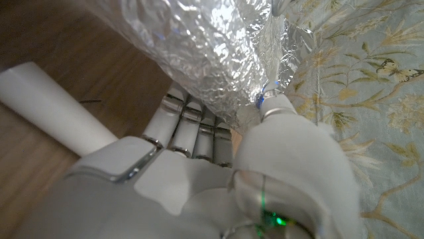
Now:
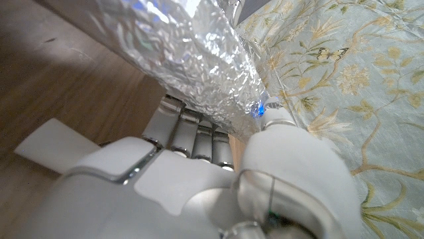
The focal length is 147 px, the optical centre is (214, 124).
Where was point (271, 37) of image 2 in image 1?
[331, 26]
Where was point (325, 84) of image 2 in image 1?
[372, 106]
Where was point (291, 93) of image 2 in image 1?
[325, 102]
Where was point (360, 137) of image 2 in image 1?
[386, 183]
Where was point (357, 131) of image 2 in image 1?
[385, 174]
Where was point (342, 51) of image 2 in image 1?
[415, 73]
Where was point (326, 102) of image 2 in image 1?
[363, 128]
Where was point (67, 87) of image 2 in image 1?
[62, 27]
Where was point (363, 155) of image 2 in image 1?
[379, 202]
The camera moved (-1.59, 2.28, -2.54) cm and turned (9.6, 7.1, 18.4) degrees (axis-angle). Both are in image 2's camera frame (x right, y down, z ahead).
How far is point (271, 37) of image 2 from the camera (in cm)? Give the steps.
Same point in image 1: (331, 26)
Lens distortion: small, but non-square pixels can throw off triangulation
Estimated depth ≈ 78.1 cm
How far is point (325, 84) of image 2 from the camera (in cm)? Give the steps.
Same point in image 1: (372, 106)
Lens distortion: small
Without the rotation = (372, 106) rotated by (-9.6, -7.1, -18.4) degrees = (326, 91)
Parallax in y = 91 - 84 = 7 px, too small to triangulate
Estimated depth ≈ 46.4 cm
